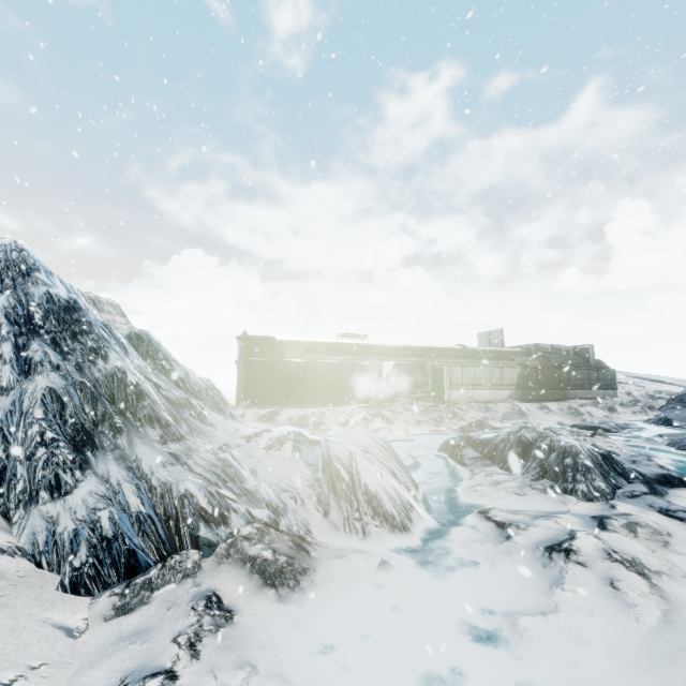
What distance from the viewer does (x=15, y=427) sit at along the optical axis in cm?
487

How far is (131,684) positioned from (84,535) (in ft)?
6.57

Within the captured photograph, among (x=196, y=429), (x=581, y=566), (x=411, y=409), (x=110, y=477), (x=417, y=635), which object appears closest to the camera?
(x=417, y=635)

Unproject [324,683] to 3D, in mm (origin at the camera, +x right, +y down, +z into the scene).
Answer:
(-157, 2841, 2863)

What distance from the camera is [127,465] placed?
4.92 meters

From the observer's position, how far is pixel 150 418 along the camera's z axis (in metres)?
5.61

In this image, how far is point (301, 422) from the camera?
15039mm

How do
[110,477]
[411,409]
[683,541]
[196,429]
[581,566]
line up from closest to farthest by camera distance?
[581,566] → [110,477] → [683,541] → [196,429] → [411,409]

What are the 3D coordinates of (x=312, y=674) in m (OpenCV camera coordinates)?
(-0.26, 2.83, 2.93)

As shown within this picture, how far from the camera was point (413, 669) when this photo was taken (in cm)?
305

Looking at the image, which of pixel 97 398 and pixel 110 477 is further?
pixel 97 398

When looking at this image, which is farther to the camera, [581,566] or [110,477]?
[110,477]

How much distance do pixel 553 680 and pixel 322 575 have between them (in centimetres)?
241

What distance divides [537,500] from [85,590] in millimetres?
7475

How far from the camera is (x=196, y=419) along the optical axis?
24.5 feet

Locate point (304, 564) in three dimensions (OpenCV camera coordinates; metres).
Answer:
(-0.47, 2.76, 4.28)

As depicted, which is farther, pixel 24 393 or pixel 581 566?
pixel 24 393

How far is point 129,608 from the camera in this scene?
341cm

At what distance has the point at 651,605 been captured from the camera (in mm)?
3641

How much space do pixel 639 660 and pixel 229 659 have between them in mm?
3592

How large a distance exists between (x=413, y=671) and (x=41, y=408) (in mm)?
5755

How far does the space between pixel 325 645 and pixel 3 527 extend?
3.98 meters

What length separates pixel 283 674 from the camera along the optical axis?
9.40ft
